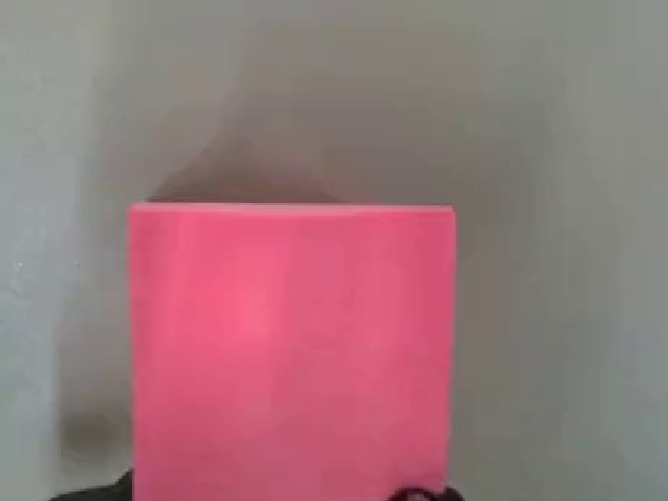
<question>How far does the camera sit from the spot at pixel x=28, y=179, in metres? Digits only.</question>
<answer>0.144</answer>
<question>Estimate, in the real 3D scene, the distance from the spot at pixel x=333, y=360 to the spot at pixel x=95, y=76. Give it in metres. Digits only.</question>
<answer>0.101</answer>
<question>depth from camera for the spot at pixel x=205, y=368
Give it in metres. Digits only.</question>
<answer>0.099</answer>
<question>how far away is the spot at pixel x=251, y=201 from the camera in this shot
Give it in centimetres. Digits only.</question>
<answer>15.9</answer>
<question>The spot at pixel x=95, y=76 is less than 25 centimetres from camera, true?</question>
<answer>Yes</answer>
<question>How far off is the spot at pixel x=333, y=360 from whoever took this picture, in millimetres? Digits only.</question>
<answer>104</answer>
